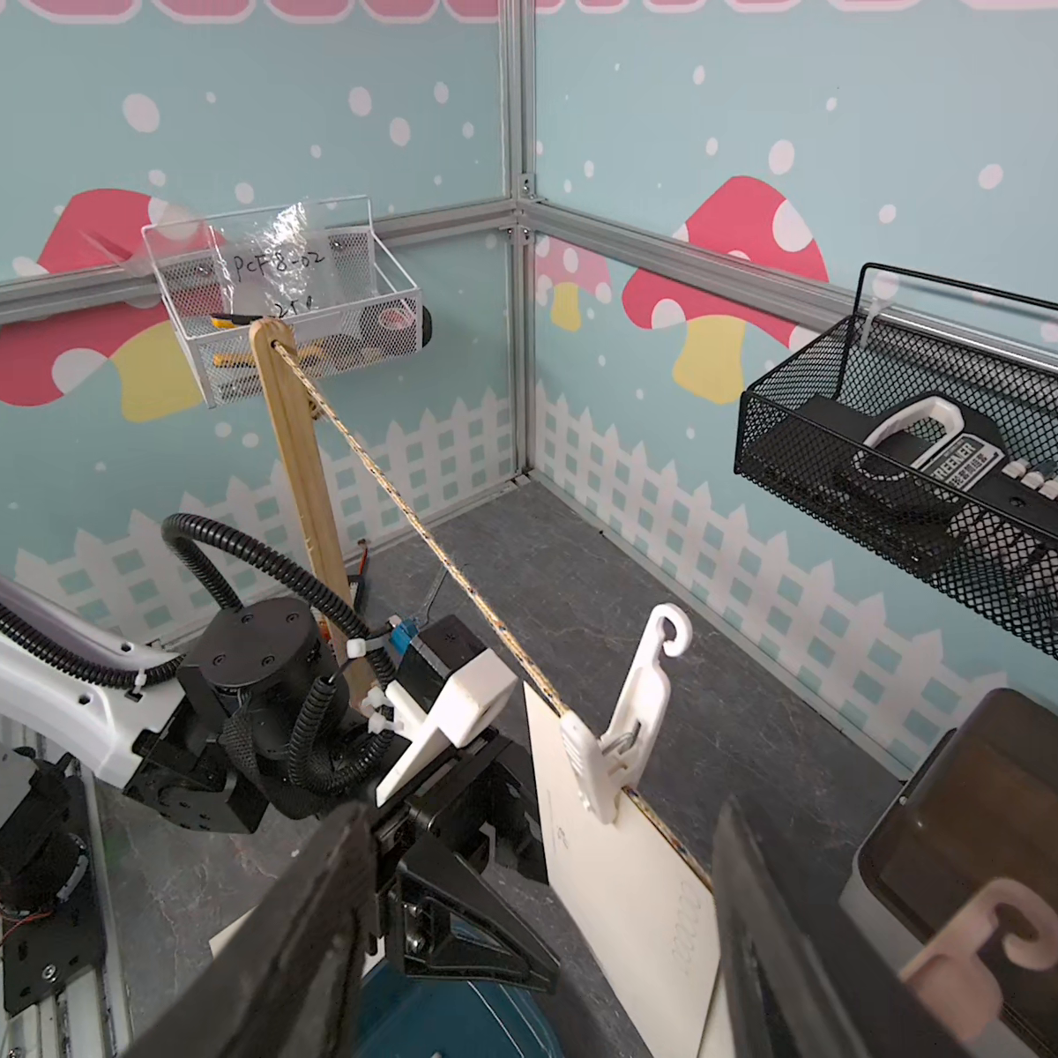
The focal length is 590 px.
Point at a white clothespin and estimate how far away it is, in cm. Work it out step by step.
Pixel: (611, 762)
Endpoints: (580, 794), (663, 604)
Size in pixels = √((663 − 580)² + (794 − 604)²) = 207 px
Real size ≈ 6.5 cm
Depth = focal length × real size ÷ size in pixels = 590 × 6.5 ÷ 207 = 18.5 cm
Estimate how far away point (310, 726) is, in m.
0.30
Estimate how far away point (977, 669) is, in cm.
58.6
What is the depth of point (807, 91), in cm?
53.6
